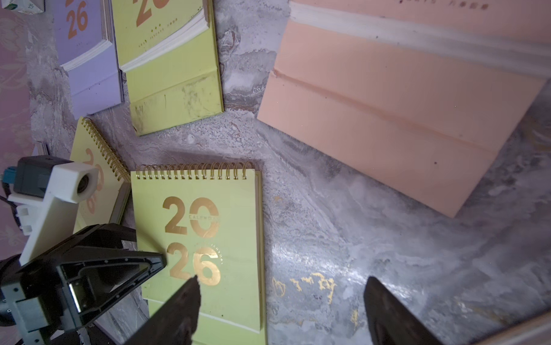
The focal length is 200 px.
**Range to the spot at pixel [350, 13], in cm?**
about 12.8 centimetres

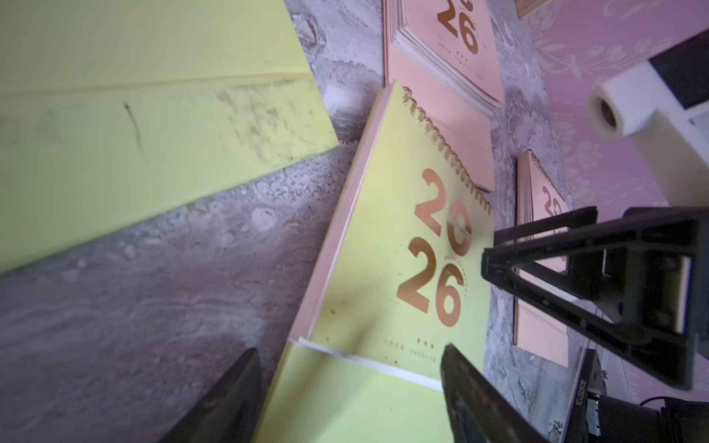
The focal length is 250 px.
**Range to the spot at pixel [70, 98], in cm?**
about 7.3 centimetres

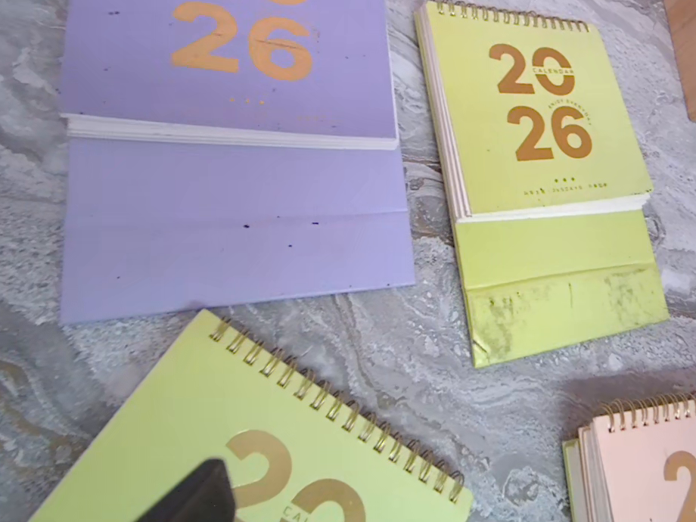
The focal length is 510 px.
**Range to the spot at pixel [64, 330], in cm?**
about 24.7 centimetres

